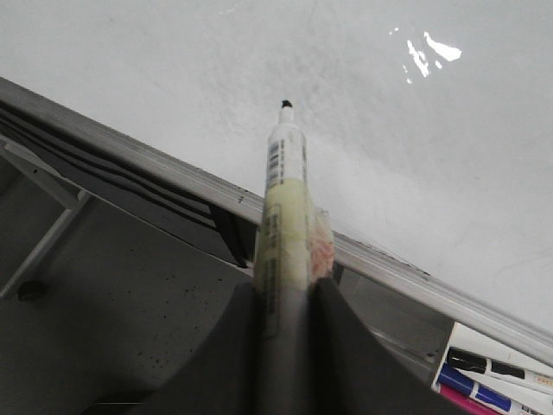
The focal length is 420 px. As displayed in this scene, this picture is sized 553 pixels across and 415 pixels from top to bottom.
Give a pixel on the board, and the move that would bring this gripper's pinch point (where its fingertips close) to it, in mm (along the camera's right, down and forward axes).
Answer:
(174, 52), offset (-70, -128, 163)

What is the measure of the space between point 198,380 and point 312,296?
0.129 feet

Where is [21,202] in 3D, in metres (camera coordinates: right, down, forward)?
(-0.765, 0.013, 1.262)

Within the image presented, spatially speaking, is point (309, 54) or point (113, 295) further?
point (113, 295)

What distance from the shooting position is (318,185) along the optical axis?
0.273 m

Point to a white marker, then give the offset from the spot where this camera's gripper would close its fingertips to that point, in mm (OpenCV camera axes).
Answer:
(285, 191), offset (1, -34, 7)

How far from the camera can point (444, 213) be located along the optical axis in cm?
24.6

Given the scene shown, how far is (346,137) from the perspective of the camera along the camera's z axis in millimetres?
254

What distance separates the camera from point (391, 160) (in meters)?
0.247

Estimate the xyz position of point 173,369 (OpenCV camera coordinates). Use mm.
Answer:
(-266, 426, 1062)

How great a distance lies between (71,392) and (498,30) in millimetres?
1186

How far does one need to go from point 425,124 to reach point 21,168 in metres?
0.937

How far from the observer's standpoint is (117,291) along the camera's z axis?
1.160 meters

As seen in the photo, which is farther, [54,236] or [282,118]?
[54,236]

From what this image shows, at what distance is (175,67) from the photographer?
0.283m

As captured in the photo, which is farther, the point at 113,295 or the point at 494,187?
the point at 113,295

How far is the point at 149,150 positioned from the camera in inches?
12.52

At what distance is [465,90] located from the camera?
21.8 centimetres

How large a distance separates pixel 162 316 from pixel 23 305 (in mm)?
383
